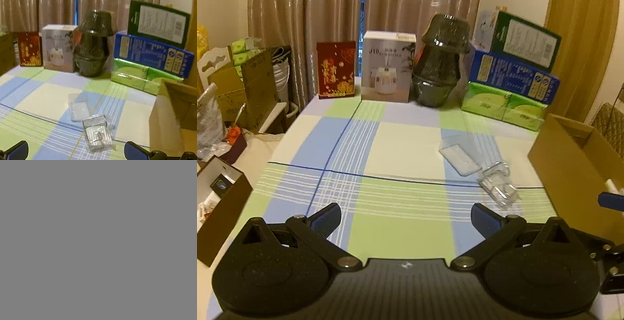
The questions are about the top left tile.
Estimate the distance from the camera to the spot at pixel [159, 14].
A: 0.283 m
B: 0.420 m
C: 0.626 m

B

Ranking the spot at pixel [1, 113] and the spot at pixel [194, 45] by distance from the camera, which comes out farther?
A: the spot at pixel [1, 113]
B: the spot at pixel [194, 45]

B

Need the camera-distance difference: the spot at pixel [18, 13] minus the spot at pixel [136, 97].
A: 0.498 m
B: 2.150 m
C: 1.035 m
D: 4.467 m

C

Depth reading at the spot at pixel [18, 128]?
A: 0.487 m
B: 0.308 m

B

how far away is the spot at pixel [117, 21] from the spot at pixel [136, 97]
A: 0.332 m
B: 0.619 m
C: 1.153 m

C

Measure how far the spot at pixel [159, 14] and the spot at pixel [194, 45] are from each other.
A: 0.312 m
B: 0.190 m

A

